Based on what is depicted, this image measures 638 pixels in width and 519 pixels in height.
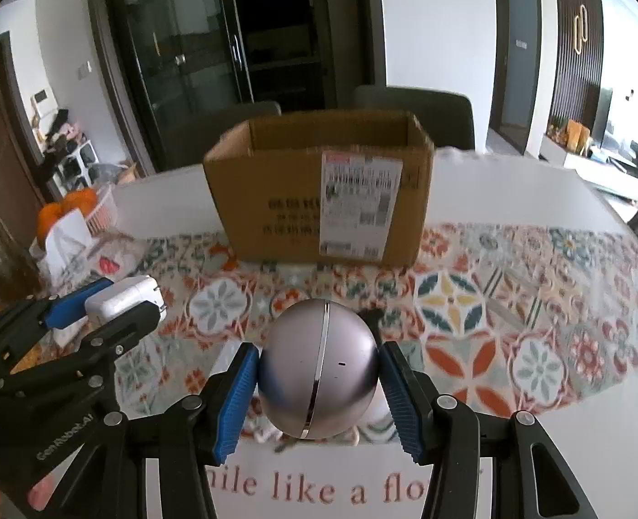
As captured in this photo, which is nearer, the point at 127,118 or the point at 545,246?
the point at 545,246

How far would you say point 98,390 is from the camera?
0.238 ft

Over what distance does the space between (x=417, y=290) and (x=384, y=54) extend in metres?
1.28

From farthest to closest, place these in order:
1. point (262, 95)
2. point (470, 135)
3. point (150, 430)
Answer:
point (262, 95)
point (470, 135)
point (150, 430)

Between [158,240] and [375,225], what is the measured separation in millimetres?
373

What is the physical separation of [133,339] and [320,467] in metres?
0.18

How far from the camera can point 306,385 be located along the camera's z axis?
9.9 centimetres

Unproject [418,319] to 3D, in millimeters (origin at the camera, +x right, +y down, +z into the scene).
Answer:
(107, 63, 283)

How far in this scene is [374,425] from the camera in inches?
8.24

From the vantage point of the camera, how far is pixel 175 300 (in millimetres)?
334

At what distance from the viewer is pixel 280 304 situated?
31.6cm

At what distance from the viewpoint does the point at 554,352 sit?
0.730 feet

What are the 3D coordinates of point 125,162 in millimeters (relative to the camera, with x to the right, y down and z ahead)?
(-1284, -668, 1463)

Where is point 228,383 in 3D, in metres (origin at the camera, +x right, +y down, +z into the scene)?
(-0.031, 0.042, 0.086)

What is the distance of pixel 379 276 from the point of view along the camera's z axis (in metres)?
0.33

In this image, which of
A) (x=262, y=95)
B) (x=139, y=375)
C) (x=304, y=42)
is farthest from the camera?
(x=262, y=95)

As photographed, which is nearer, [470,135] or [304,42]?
[470,135]

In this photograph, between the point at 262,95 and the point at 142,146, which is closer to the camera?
the point at 142,146

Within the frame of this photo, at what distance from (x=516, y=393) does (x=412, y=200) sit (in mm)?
224

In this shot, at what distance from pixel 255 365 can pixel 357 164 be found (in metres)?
0.20

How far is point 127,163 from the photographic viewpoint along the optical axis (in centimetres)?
146.7

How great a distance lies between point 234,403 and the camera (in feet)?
0.26
